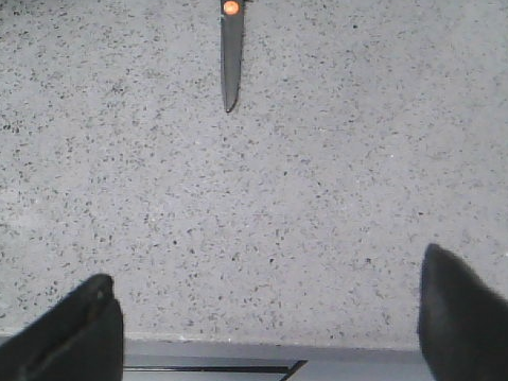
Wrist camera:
Input: Estimate how much forward motion is left before the fingertips draw even with the scissors at <237, 2>.
1: 85 mm
2: 275 mm
3: 48 mm
4: 153 mm
Output: 2
Input: left or right for the scissors at <237, 2>
1: right
2: left
Output: 2
Input: For the scissors at <237, 2>, give the up-or-down offset from the gripper's boresight in the wrist image.
1: down: 49 mm
2: up: 49 mm
Output: 2
